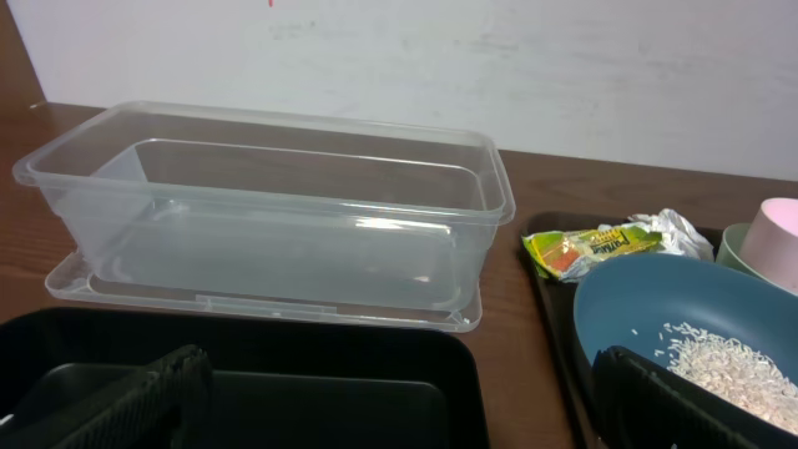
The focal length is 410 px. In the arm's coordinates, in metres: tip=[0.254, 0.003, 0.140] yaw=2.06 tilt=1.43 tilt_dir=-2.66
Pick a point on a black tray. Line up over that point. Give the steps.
Black tray: at (326, 386)
Going straight down, the gripper lands: below the image
Offset right in the image ≈ -0.032 m
Offset up in the image ≈ 0.097 m
Image right, in the arm's axes = (cos(yaw), sin(yaw)) = (cos(2.06), sin(2.06)) = (-0.470, 0.883)
Image up, in the arm's axes = (-sin(yaw), cos(yaw)) = (-0.883, -0.470)
Move = offset right * image right + offset up * image up = -0.032 * (-0.470, 0.883) + 0.097 * (-0.883, -0.470) = (-0.071, -0.074) m
Goal = tip + move = (0.254, 0.003) + (-0.071, -0.074) = (0.183, -0.071) m
Distance to move = sqrt((-0.071)^2 + (-0.074)^2) = 0.103 m
Lined up before moving (within 0.02 m)? 0.103 >= 0.02, so no
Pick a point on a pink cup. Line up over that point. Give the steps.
Pink cup: at (768, 251)
Going straight down, the gripper lands: below the image
Offset right in the image ≈ 0.293 m
Offset up in the image ≈ 0.189 m
Image right, in the arm's axes = (cos(yaw), sin(yaw)) = (cos(2.06), sin(2.06)) = (-0.470, 0.883)
Image up, in the arm's axes = (-sin(yaw), cos(yaw)) = (-0.883, -0.470)
Move = offset right * image right + offset up * image up = 0.293 * (-0.470, 0.883) + 0.189 * (-0.883, -0.470) = (-0.305, 0.170) m
Goal = tip + move = (0.254, 0.003) + (-0.305, 0.170) = (-0.051, 0.173) m
Distance to move = sqrt((-0.305)^2 + 0.170^2) = 0.349 m
Lined up before moving (within 0.02 m)? 0.349 >= 0.02, so no
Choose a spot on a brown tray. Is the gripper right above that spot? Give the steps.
Brown tray: at (555, 293)
Going straight down, the gripper lands: below the image
Offset right in the image ≈ 0.146 m
Offset up in the image ≈ 0.195 m
Image right, in the arm's axes = (cos(yaw), sin(yaw)) = (cos(2.06), sin(2.06)) = (-0.470, 0.883)
Image up, in the arm's axes = (-sin(yaw), cos(yaw)) = (-0.883, -0.470)
Move = offset right * image right + offset up * image up = 0.146 * (-0.470, 0.883) + 0.195 * (-0.883, -0.470) = (-0.241, 0.037) m
Goal = tip + move = (0.254, 0.003) + (-0.241, 0.037) = (0.013, 0.040) m
Distance to move = sqrt((-0.241)^2 + 0.037^2) = 0.244 m
Lined up (within 0.02 m)? 0.244 >= 0.02, so no
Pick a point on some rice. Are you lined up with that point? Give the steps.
Rice: at (718, 363)
Going straight down, the gripper lands: below the image
Offset right in the image ≈ 0.246 m
Offset up in the image ≈ 0.127 m
Image right, in the arm's axes = (cos(yaw), sin(yaw)) = (cos(2.06), sin(2.06)) = (-0.470, 0.883)
Image up, in the arm's axes = (-sin(yaw), cos(yaw)) = (-0.883, -0.470)
Move = offset right * image right + offset up * image up = 0.246 * (-0.470, 0.883) + 0.127 * (-0.883, -0.470) = (-0.228, 0.158) m
Goal = tip + move = (0.254, 0.003) + (-0.228, 0.158) = (0.026, 0.161) m
Distance to move = sqrt((-0.228)^2 + 0.158^2) = 0.277 m
Lined up (within 0.02 m)? 0.277 >= 0.02, so no
